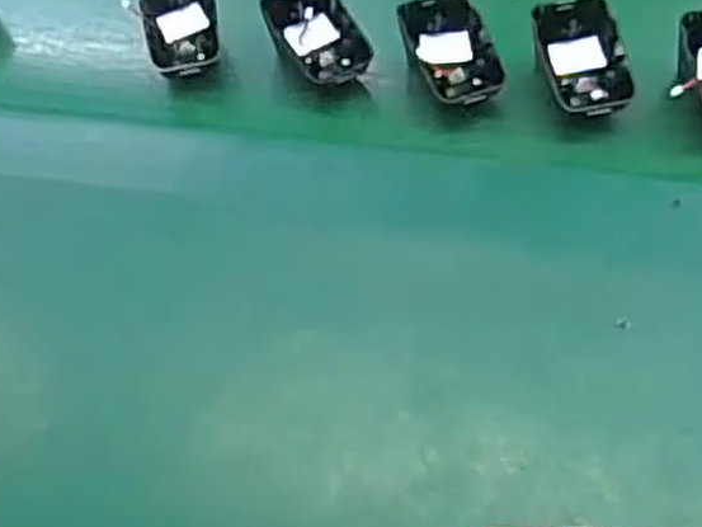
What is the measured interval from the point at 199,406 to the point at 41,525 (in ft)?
0.267

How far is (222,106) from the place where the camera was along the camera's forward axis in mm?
542

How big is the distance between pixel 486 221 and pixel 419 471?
131 mm

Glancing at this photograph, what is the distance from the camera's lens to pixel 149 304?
444 millimetres

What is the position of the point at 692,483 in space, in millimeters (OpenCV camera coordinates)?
(136, 87, 378)

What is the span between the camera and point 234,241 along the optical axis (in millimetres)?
464

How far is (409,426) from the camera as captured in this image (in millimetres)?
402

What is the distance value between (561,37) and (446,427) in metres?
0.230

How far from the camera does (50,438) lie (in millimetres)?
412

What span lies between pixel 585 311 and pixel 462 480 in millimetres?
98

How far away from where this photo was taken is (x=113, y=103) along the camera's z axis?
1.809ft

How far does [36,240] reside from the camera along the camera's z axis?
1.555 feet

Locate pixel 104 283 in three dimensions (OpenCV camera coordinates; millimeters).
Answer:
(-122, 10, 451)

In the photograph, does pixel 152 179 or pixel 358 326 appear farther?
pixel 152 179

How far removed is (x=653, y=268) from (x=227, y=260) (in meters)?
0.203

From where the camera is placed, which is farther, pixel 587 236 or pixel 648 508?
pixel 587 236

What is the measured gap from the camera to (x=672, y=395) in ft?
1.311

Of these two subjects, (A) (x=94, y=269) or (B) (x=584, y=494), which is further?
(A) (x=94, y=269)

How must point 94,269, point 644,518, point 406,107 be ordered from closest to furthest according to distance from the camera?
point 644,518
point 94,269
point 406,107

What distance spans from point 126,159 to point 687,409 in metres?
0.315

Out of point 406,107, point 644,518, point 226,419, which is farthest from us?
point 406,107

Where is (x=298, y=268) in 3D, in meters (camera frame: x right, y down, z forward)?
(-0.026, 0.002, 0.454)

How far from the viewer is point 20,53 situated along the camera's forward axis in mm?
580
